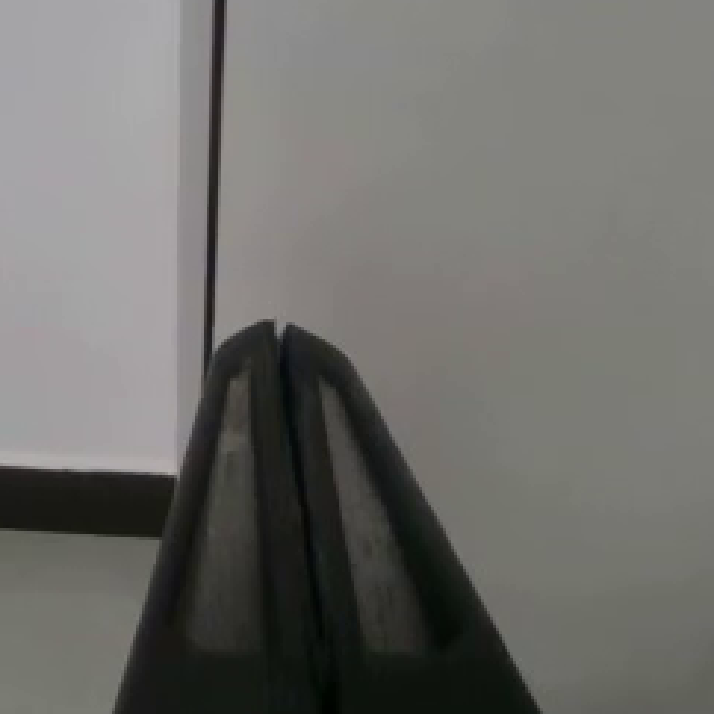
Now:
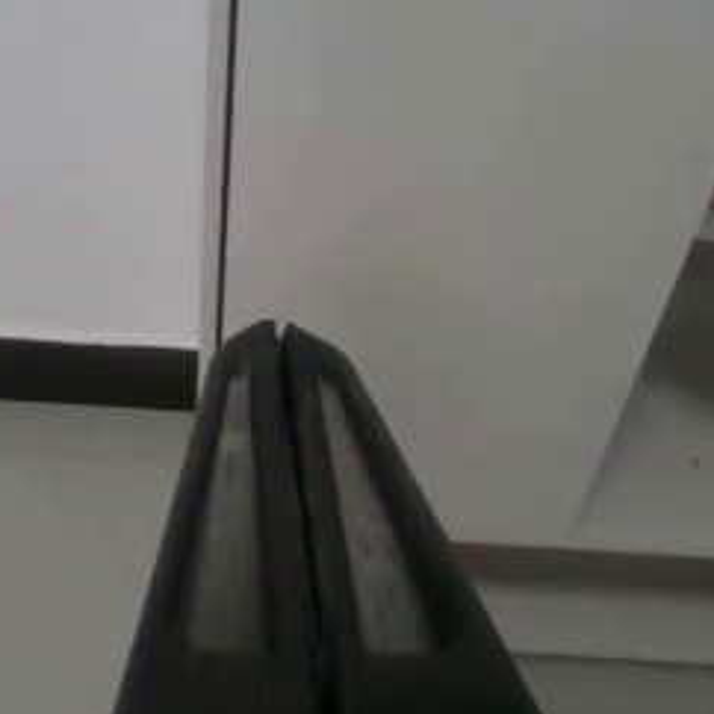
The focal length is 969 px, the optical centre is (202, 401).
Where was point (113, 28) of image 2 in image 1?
[73, 126]
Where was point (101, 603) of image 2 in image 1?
out of view
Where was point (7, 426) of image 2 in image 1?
out of view
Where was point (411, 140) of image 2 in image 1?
[455, 353]
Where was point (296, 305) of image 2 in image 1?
hidden
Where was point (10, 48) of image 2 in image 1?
out of view
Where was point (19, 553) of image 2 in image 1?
out of view
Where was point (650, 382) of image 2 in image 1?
out of view
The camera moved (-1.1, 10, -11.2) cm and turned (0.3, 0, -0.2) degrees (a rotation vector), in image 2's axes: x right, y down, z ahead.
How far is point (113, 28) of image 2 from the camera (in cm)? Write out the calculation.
In image 1: (73, 126)
Lens distortion: small
Without the rotation = (73, 126) rotated by (-0.3, 0, 0.2) degrees = (74, 131)
Disparity in y = 131 - 28 = 103 px
Pixels from centre = 131 - 401 = -270 px
Depth = (focal length * move down - pixels from centre * move ahead) / disparity = (969 * 10 - (-270) * (-11.2)) / 103 = (9690 - 3024) / 103 = 6666 / 103 = 64.7 cm
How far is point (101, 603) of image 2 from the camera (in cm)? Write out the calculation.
In image 1: out of view, so can't triangulate
Estimated depth ~ 69.6 cm
